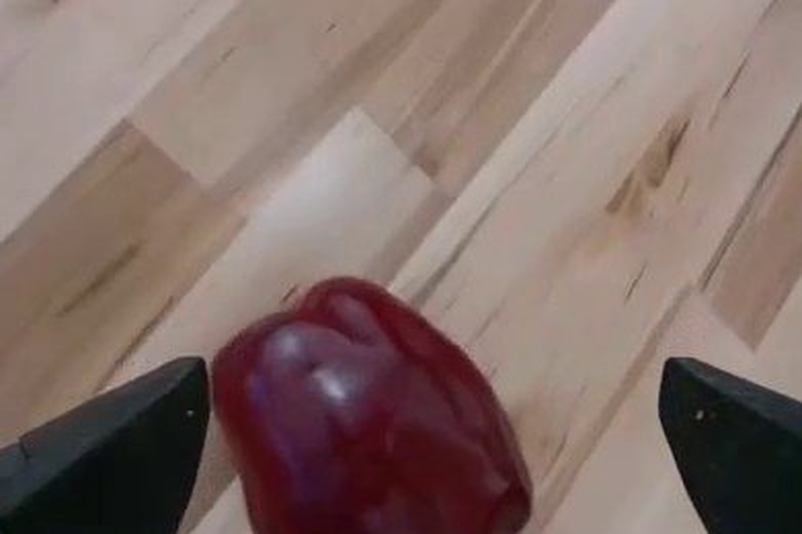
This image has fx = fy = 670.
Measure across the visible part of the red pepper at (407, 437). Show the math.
Physical size ~ 6.7 cm
Endpoints: (249, 517), (493, 395)
Size in the image = sqrt((493 - 249)**2 + (517 - 395)**2) = 273 px
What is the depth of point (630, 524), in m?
0.235
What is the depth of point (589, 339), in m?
0.230
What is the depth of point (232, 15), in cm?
19.0
